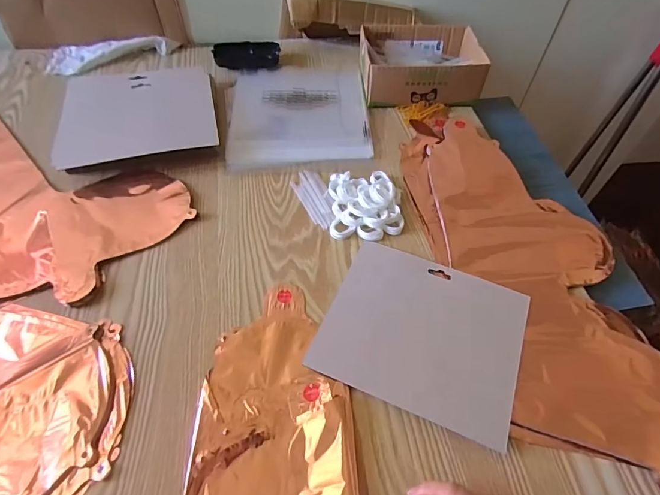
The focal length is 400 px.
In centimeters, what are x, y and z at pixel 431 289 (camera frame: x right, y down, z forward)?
(11.2, 4.5, 43.5)

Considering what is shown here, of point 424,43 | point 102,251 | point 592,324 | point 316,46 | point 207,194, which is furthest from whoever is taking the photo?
point 316,46

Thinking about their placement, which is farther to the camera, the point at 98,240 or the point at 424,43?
the point at 424,43

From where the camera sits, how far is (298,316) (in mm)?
419

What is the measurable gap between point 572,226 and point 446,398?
25.1cm

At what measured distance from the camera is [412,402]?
376 millimetres

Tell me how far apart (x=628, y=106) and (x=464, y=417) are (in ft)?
3.225

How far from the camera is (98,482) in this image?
340 mm

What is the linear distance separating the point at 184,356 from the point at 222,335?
40mm

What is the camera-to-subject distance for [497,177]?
20.05 inches

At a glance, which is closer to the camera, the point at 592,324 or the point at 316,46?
the point at 592,324

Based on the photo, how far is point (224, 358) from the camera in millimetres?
394

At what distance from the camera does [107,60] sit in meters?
0.677

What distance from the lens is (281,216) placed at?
19.63 inches

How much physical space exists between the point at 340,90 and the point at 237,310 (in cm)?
40.3

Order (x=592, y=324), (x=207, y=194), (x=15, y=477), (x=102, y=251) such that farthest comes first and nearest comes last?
(x=207, y=194), (x=102, y=251), (x=592, y=324), (x=15, y=477)

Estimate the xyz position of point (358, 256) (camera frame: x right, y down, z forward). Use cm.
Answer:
(3.3, 1.0, 46.0)

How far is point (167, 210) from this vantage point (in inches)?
19.24

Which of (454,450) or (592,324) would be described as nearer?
(454,450)

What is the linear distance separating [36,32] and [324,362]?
0.765 metres

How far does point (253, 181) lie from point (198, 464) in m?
0.327

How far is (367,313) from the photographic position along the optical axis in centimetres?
42.4

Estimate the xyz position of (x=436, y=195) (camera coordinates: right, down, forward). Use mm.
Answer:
(138, -68, 506)
